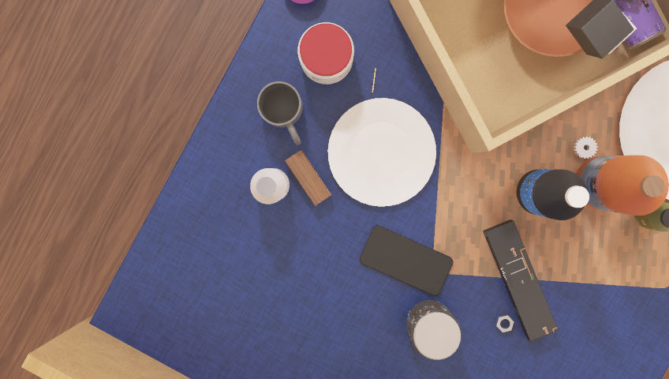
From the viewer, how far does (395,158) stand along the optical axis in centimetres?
184.7

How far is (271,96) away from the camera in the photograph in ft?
6.056

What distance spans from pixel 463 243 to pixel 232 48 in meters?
1.018

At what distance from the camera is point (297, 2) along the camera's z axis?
1811 mm

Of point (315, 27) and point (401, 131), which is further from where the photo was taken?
point (401, 131)

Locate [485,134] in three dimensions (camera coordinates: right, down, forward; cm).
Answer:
(22.0, -8.0, 163.0)

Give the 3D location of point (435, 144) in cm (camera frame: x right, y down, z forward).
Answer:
(16.5, -7.3, 183.6)

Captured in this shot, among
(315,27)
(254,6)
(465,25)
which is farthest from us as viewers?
(254,6)

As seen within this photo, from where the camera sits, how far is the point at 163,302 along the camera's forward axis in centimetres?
185.7

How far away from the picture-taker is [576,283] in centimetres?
185.5

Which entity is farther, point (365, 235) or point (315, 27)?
point (365, 235)

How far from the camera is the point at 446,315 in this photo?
170.9 cm

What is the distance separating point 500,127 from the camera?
1.846 meters

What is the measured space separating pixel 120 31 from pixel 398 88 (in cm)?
103.7

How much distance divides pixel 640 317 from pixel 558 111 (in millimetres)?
436

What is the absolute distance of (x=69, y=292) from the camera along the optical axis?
2.670m

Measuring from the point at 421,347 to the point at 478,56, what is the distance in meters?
0.491
